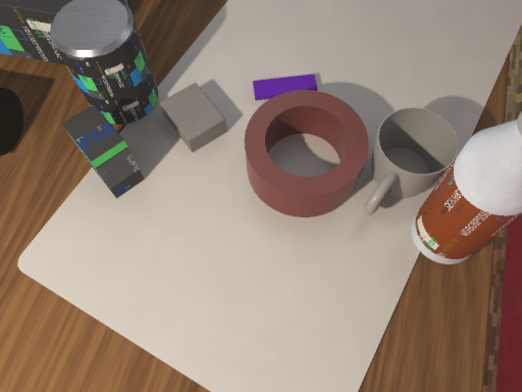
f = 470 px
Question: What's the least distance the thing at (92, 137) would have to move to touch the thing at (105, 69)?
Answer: 1.0 inches

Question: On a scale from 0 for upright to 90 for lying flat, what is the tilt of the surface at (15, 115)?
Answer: 0°

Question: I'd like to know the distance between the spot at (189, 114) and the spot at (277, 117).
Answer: 3.6 inches

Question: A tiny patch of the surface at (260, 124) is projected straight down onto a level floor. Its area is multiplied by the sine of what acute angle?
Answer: 90°

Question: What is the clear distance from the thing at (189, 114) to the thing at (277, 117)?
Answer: 1.2 inches

